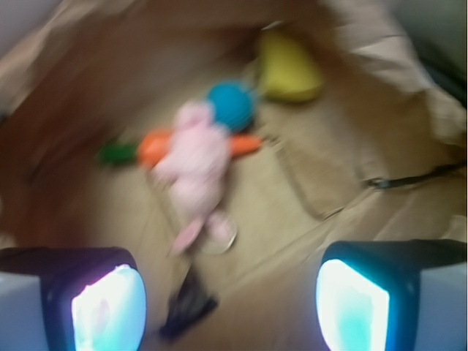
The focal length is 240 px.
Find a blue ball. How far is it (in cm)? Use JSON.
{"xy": [230, 106], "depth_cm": 17.7}
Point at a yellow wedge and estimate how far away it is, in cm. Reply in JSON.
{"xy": [288, 69], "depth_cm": 18.1}
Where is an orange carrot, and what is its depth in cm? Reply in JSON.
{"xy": [158, 146], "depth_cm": 18.2}
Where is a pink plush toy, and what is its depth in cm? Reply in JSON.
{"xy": [196, 164], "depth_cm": 15.3}
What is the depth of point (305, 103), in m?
0.210
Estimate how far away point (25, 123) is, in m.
0.153
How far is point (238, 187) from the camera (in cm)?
20.0
